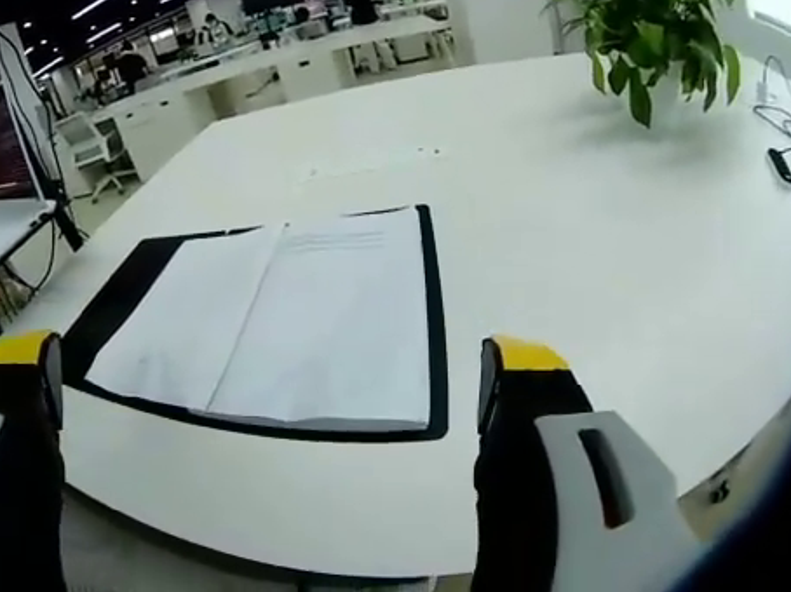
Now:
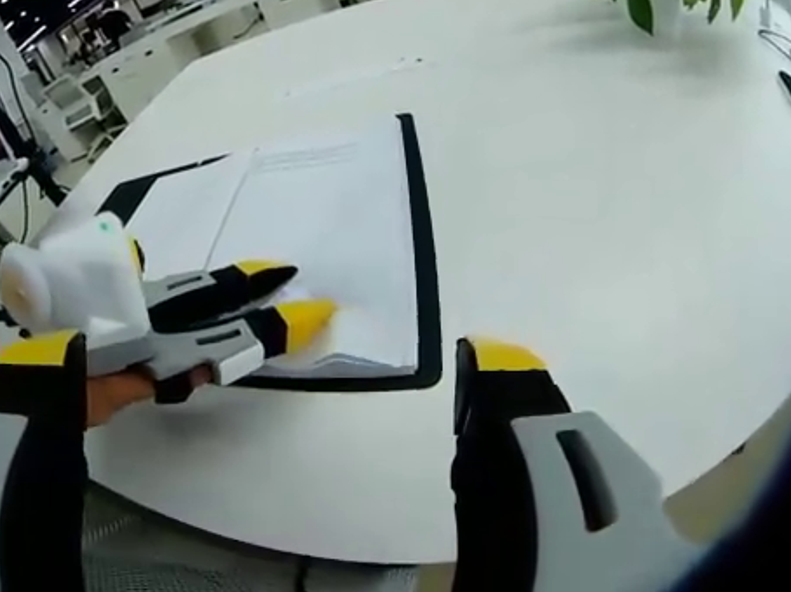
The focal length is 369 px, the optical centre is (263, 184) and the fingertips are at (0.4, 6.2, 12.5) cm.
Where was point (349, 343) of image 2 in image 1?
[370, 405]
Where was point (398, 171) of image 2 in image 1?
[415, 261]
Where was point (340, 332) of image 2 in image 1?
[362, 396]
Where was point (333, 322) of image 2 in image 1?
[356, 389]
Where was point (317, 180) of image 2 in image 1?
[344, 264]
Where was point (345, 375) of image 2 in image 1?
[364, 430]
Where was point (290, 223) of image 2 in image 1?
[319, 305]
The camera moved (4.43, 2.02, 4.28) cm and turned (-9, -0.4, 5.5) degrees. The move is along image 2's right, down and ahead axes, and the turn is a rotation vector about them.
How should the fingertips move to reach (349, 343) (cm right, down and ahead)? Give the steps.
Match in image 1: (370, 405)
Lens distortion: too large to triangulate
Depth by eye ≈ 21.3 cm
Right of the camera ≈ 5.4 cm
Down from the camera ≈ 10.1 cm
From the fingertips = (right, down, depth) - fingertips = (5.4, 10.1, 21.3) - (0.4, 6.2, 12.5) = (5.0, 3.9, 8.8) cm
Between the fingers? no
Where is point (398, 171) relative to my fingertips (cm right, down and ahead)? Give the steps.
Match in image 1: (415, 261)
Lens distortion: too large to triangulate
Depth by eye ≈ 33.0 cm
Right of the camera ≈ 12.6 cm
Down from the camera ≈ -1.2 cm
From the fingertips = (right, down, depth) - fingertips = (12.6, -1.2, 33.0) - (0.4, 6.2, 12.5) = (12.2, -7.4, 20.5) cm
Between the fingers? no
